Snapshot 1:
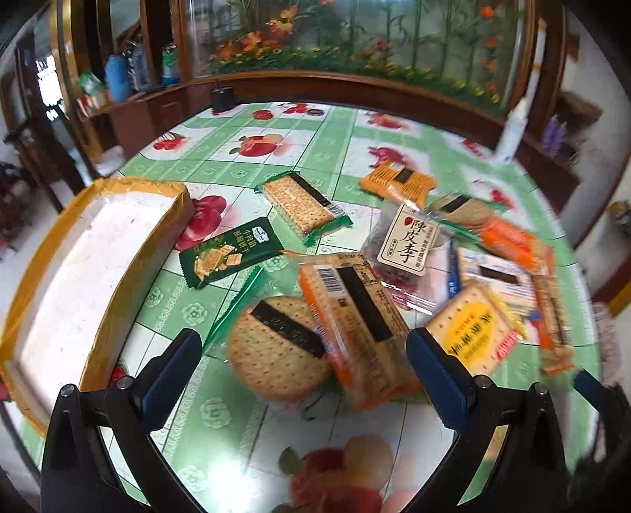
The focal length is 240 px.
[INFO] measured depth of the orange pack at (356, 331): 13.4 cm.
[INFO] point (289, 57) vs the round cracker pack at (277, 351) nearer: The round cracker pack at (277, 351).
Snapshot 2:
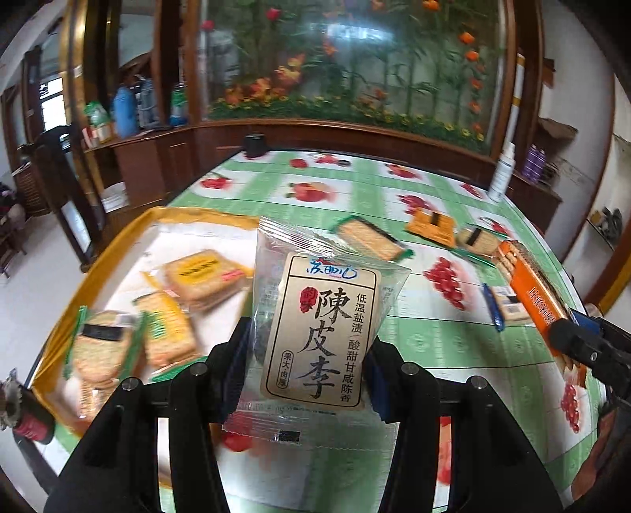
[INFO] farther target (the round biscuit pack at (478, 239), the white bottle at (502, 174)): The white bottle.
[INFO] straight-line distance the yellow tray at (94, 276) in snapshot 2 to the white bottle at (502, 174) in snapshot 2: 83.0 cm.
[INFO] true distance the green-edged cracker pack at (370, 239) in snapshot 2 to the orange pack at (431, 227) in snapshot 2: 10.8 cm.
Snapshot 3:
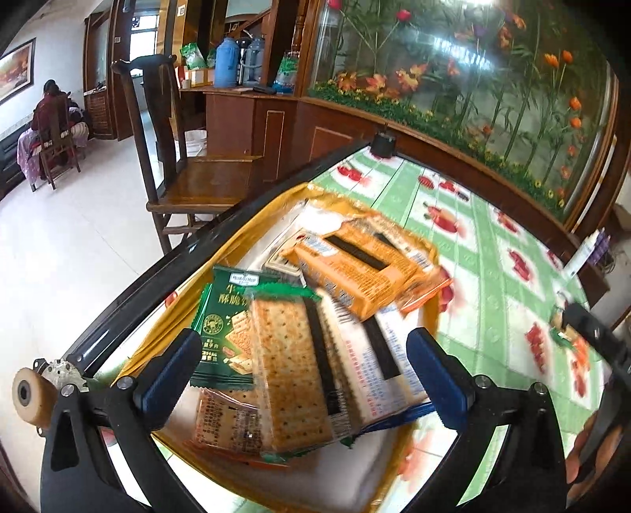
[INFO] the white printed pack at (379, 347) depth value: 14.3 cm.
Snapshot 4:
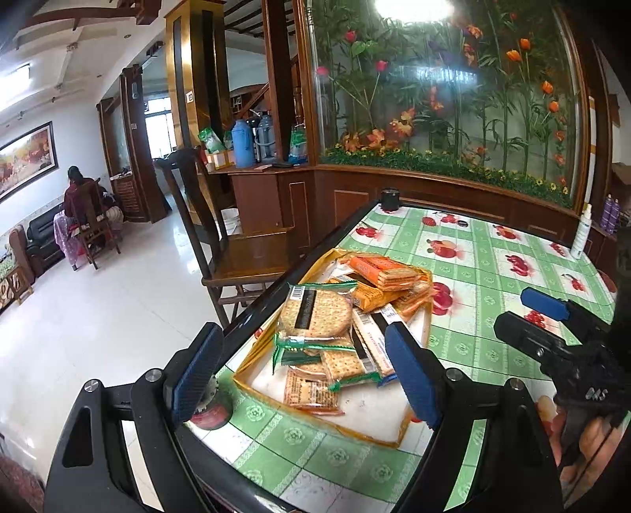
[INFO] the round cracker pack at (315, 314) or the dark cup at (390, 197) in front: The round cracker pack.
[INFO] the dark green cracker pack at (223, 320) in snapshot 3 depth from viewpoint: 14.5 cm.
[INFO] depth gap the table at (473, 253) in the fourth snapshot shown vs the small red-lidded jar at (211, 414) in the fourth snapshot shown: 26.6 cm.
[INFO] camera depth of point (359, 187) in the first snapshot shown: 28.1 cm.
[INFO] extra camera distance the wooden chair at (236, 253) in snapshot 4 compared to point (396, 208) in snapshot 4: 41.8 cm.
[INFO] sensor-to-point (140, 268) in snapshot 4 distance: 202.2 cm.
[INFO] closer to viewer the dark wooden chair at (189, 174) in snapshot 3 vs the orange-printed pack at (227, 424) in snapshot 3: The orange-printed pack.
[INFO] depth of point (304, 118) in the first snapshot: 42.5 cm.
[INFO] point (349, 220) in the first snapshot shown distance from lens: 22.8 cm.
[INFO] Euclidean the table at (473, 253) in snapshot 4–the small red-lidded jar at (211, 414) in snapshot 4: 57.1 cm.
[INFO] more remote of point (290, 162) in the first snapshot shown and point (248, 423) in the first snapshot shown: Point (290, 162) in the first snapshot shown.
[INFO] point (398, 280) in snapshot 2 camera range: 10.4 cm.
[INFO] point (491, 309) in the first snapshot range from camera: 14.3 cm.
